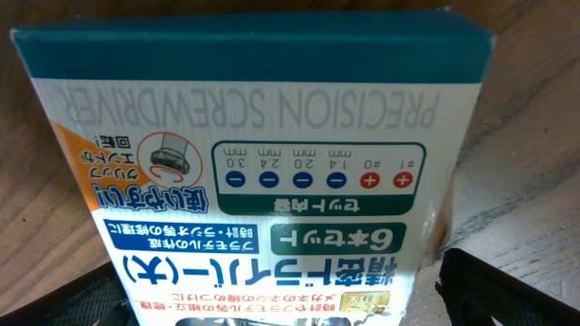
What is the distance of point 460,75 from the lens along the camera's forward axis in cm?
4.8

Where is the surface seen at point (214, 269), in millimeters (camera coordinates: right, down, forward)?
(-17, 25, 71)

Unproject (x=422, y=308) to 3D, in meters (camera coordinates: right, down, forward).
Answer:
(0.050, 0.055, 0.116)

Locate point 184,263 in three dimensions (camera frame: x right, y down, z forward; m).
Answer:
(-0.024, 0.023, 0.071)

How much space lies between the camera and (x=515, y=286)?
0.222ft

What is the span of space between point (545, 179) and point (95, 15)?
0.120 meters

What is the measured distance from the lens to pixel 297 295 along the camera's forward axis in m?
0.075

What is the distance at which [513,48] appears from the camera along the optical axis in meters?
0.066

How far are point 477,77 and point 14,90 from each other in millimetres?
103

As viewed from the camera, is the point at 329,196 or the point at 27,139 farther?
the point at 27,139

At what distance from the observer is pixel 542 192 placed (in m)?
0.086

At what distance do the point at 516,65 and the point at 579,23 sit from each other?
13 mm

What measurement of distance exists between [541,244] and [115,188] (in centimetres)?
12.1

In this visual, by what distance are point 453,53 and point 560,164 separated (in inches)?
2.37

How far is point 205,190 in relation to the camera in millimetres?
60

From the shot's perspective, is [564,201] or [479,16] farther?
[564,201]

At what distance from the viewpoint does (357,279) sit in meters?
0.072

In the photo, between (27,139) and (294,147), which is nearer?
(294,147)

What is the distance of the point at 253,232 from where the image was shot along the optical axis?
65 millimetres

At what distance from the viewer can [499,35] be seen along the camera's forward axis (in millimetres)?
65
